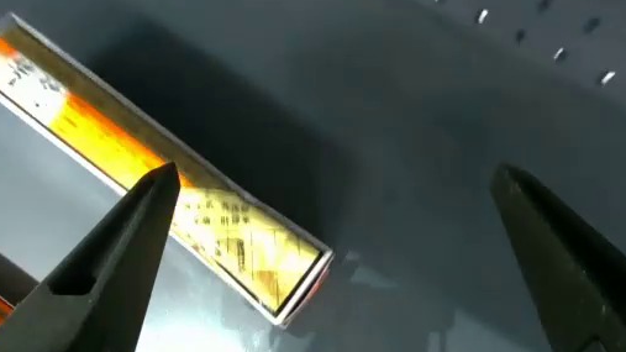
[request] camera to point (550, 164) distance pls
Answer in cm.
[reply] Roughly 22.3cm.
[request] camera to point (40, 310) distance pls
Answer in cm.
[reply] Roughly 7.1cm.
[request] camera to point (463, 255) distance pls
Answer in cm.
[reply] Roughly 20.4cm.
